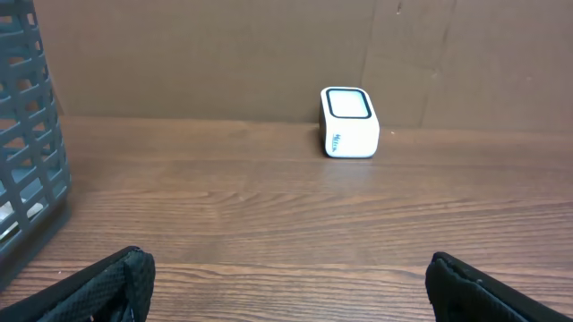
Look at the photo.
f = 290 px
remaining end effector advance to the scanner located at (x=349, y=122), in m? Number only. 0.381
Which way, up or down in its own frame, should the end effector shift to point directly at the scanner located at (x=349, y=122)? down
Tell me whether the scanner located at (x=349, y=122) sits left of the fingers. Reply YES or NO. NO
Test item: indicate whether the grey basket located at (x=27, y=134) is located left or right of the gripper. left
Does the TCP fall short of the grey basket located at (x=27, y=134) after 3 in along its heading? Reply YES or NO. YES
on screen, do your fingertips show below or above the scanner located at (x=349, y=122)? below
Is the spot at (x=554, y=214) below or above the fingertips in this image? above
